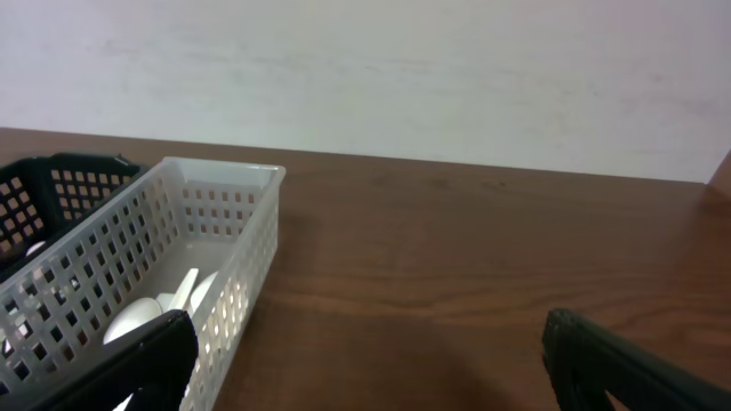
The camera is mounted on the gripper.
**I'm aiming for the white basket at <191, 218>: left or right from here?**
Left

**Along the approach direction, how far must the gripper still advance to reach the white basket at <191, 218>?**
Around 26.7 cm

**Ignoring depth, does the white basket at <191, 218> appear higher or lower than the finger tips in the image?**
Higher

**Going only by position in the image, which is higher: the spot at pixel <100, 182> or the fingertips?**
The spot at pixel <100, 182>

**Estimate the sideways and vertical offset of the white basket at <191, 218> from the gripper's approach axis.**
Left by 17.8 cm and down by 10.1 cm

